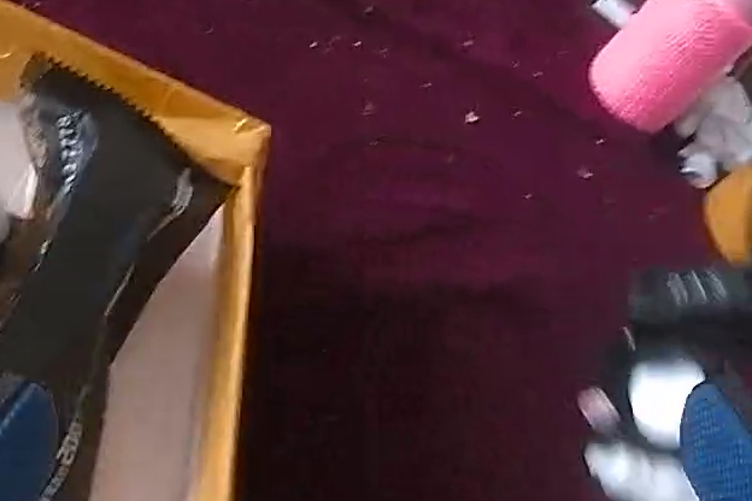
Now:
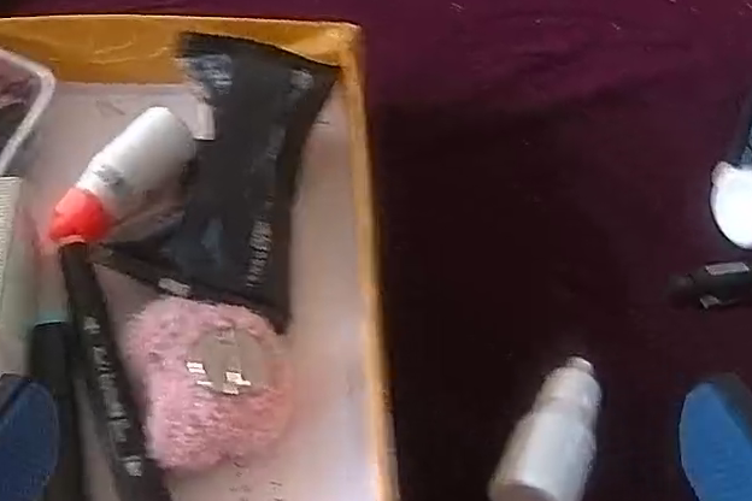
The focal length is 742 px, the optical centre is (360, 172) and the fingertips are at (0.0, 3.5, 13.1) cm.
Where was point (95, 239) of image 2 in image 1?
out of view
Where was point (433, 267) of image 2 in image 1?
[270, 498]
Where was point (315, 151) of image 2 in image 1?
[163, 286]
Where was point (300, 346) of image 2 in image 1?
out of view
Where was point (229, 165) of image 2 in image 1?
[48, 301]
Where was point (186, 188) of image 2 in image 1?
out of view
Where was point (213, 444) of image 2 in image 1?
out of view
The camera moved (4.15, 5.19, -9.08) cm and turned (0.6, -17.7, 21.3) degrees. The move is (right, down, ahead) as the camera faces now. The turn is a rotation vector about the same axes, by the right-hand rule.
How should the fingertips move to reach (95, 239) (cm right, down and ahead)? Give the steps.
In image 1: out of view, so can't triangulate
Estimated depth ≈ 26.2 cm
Right of the camera ≈ -9.8 cm
Down from the camera ≈ 2.5 cm
Offset = (right, down, depth) - fingertips = (-9.8, 2.5, 26.2) - (0.0, 3.5, 13.1) = (-9.8, -1.0, 13.1) cm
Would closing now pinch that exact spot? no
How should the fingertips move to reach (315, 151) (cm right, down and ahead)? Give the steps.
In image 1: (163, 286)
Lens distortion: small
Without the rotation = (163, 286) rotated by (-0.6, 17.7, -21.3) degrees = (446, 312)
Shift in y = 312 - 151 = 161 px
Pixels from centre = 312 - 172 = 140 px
Depth = (focal length × move down - pixels from centre × move ahead) / shift = (742 × 5.19 - 140 × (-9.08)) / 161 = (3850.98 - (-1271.2)) / 161 = 5122.18 / 161 = 31.8 cm
Right of the camera = (x - centre x) × depth / focal length = (315 - 360) × 31.8 / 742 = -1.9 cm
Down from the camera = (y - centre y) × depth / focal length = (151 - 172) × 31.8 / 742 = -0.9 cm
Offset = (right, down, depth) - fingertips = (-1.9, -0.9, 31.8) - (0.0, 3.5, 13.1) = (-1.9, -4.4, 18.7) cm
Would closing now pinch that exact spot? no
